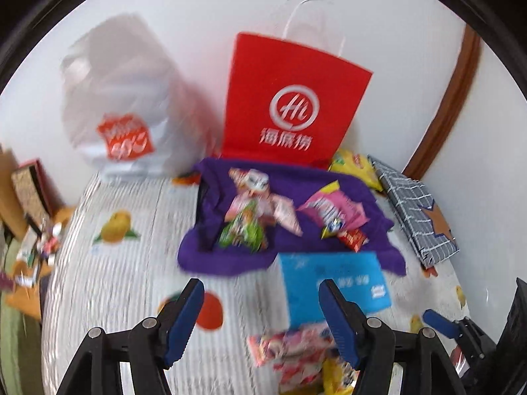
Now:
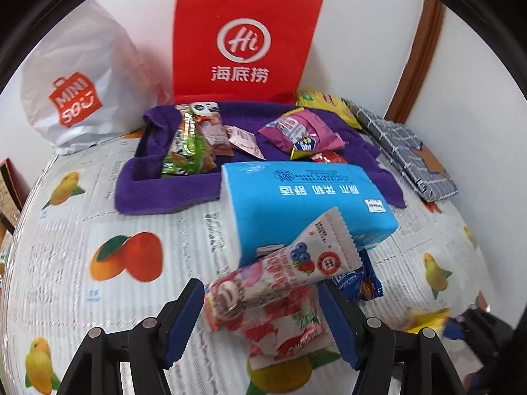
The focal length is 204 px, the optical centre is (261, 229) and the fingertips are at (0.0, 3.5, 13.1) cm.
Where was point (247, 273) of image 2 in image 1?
[291, 338]
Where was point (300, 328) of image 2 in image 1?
[317, 370]
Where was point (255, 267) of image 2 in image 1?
[296, 335]
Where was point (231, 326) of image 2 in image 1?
[275, 367]
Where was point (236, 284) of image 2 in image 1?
[283, 344]
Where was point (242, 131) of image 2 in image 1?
[284, 204]
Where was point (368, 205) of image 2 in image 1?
[373, 292]
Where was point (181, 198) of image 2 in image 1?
[239, 271]
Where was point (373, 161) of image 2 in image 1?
[386, 237]
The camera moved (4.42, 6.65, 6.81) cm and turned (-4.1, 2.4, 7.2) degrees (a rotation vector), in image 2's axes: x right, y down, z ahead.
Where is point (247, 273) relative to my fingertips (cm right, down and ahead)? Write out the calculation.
Match in image 1: (291, 338)
Lens distortion: too large to triangulate
Estimated depth ≈ 12.5 cm
Right of the camera = (x − centre x) × depth / focal length = (247 − 261) × 12.5 / 204 = -0.9 cm
Down from the camera = (y − centre y) × depth / focal length = (273 − 229) × 12.5 / 204 = 2.7 cm
Offset = (right, down, depth) − fingertips = (-0.9, 2.7, 12.5) − (0.0, 3.5, 13.1) = (-0.9, -0.8, -0.6) cm
Would the fingertips close on that exact spot? yes
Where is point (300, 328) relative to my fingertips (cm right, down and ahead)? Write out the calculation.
Match in image 1: (317, 370)
Lens distortion: too large to triangulate
Estimated depth ≈ 11.8 cm
Right of the camera ≈ 2.5 cm
Down from the camera ≈ 6.3 cm
Offset = (right, down, depth) − fingertips = (2.5, 6.3, 11.8) − (0.0, 3.5, 13.1) = (2.5, 2.8, -1.3) cm
Would the fingertips close on that exact spot? no
